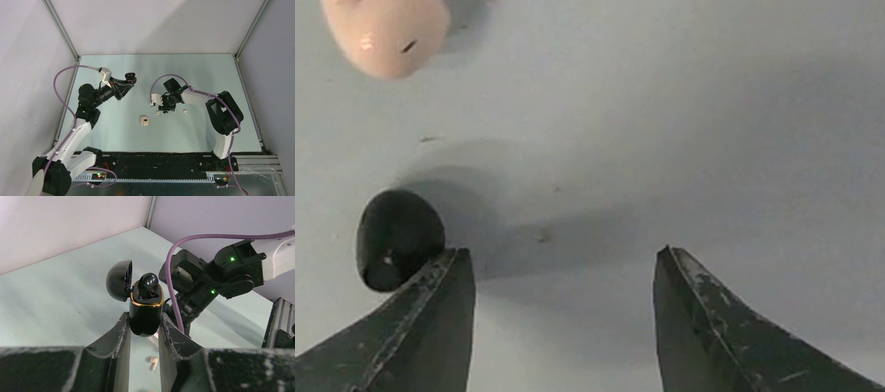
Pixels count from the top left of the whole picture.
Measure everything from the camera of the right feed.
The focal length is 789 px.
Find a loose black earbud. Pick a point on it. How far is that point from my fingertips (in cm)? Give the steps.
Where the fingertips would meet: at (561, 263), depth ≈ 14.9 cm
Loose black earbud: at (398, 237), depth ≈ 13.8 cm
Ahead = object depth − fingertip depth = 13.8 − 14.9 = -1.1 cm
Right of the fingertips ≈ -2.9 cm
Down from the fingertips ≈ -0.6 cm
Total distance = √(ahead² + right² + down²) = √((-1.1)² + (-2.9)² + (-0.6)²) = 3.2 cm
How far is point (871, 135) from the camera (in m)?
0.160
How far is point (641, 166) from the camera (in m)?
0.152
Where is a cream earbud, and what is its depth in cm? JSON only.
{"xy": [380, 8], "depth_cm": 11.9}
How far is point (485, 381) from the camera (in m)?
0.164
